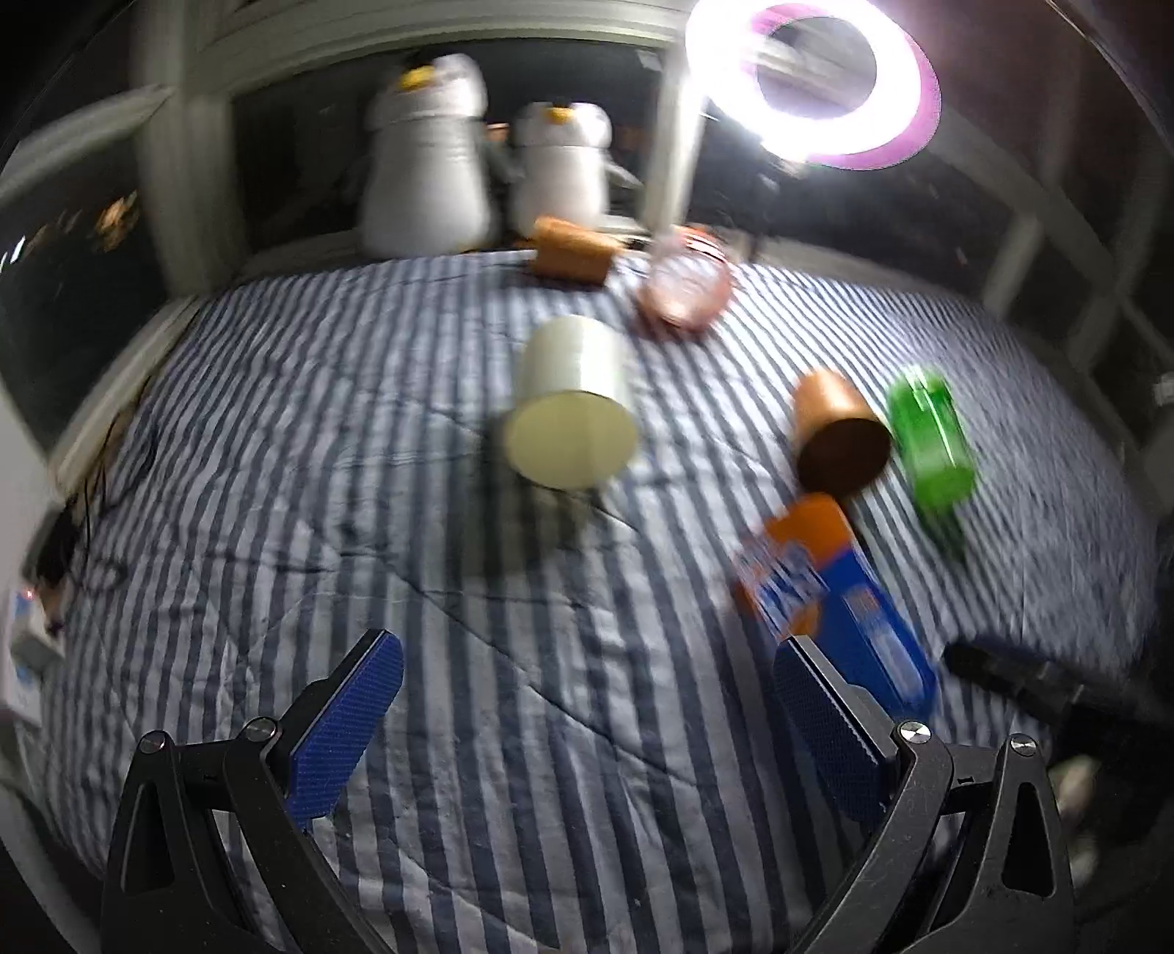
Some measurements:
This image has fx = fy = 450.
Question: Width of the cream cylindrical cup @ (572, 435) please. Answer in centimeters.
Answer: 6.6 centimeters

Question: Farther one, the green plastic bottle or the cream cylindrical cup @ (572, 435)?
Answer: The green plastic bottle

